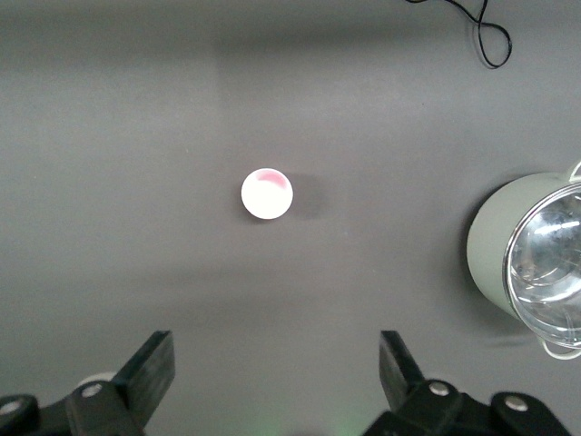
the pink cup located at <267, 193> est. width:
8.5 centimetres
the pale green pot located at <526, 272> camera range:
60.0 centimetres
